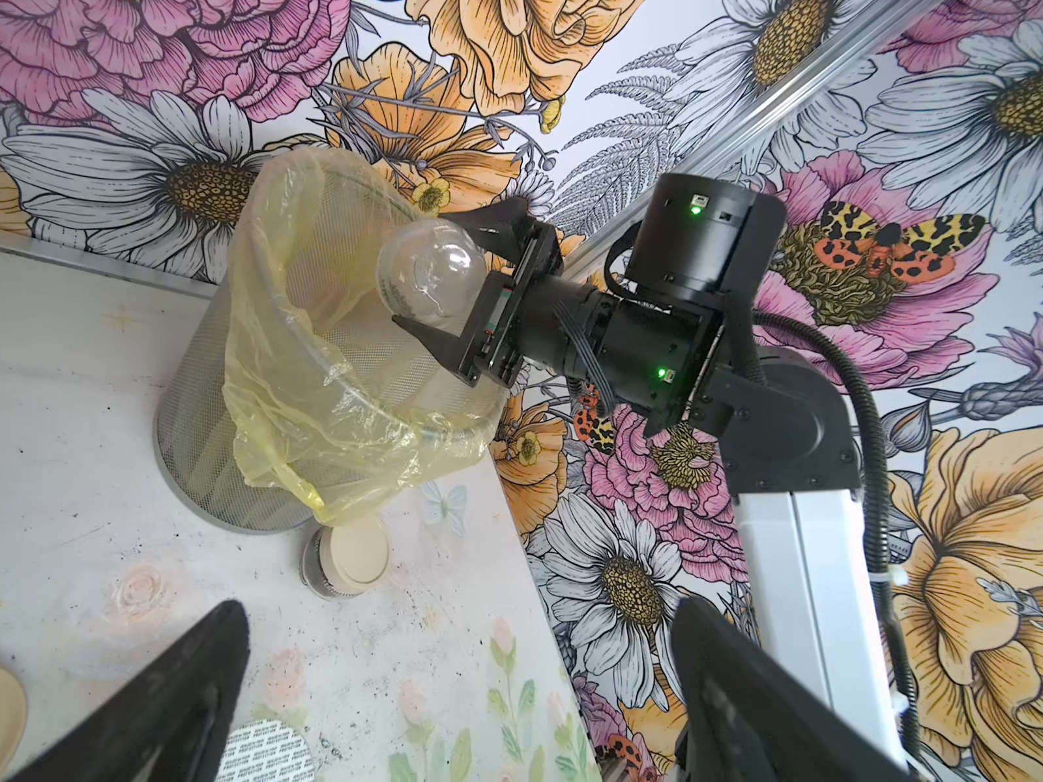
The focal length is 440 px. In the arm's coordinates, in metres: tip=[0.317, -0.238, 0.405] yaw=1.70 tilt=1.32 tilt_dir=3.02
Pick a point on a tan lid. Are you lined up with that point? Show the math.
Tan lid: at (352, 544)
Where the gripper would land if it went straight down: (72, 754)
Gap right in the image ≈ 0.147 m
Gap up in the image ≈ 0.161 m
Image right, in the arm's axes = (cos(yaw), sin(yaw)) = (cos(1.70), sin(1.70)) = (-0.129, 0.992)
Image up, in the arm's axes = (-sin(yaw), cos(yaw)) = (-0.992, -0.129)
Move = gap right × image right + gap up × image up = 0.147 × (-0.129, 0.992) + 0.161 × (-0.992, -0.129) = (-0.179, 0.125) m
New position = tip + move = (0.317, -0.238) + (-0.179, 0.125) = (0.138, -0.113) m
Length of the move = √((-0.179)² + 0.125²) = 0.218 m
Lined up (within 0.02 m)? 0.218 ≥ 0.02, so no
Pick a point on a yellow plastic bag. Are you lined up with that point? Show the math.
Yellow plastic bag: at (356, 421)
Where the gripper would land if it went straight down: (72, 754)
Gap right in the image ≈ 0.027 m
Gap up in the image ≈ 0.135 m
Image right, in the arm's axes = (cos(yaw), sin(yaw)) = (cos(1.70), sin(1.70)) = (-0.129, 0.992)
Image up, in the arm's axes = (-sin(yaw), cos(yaw)) = (-0.992, -0.129)
Move = gap right × image right + gap up × image up = 0.027 × (-0.129, 0.992) + 0.135 × (-0.992, -0.129) = (-0.137, 0.009) m
New position = tip + move = (0.317, -0.238) + (-0.137, 0.009) = (0.180, -0.229) m
Length of the move = √((-0.137)² + 0.009²) = 0.137 m
Lined up (within 0.02 m)? 0.137 ≥ 0.02, so no
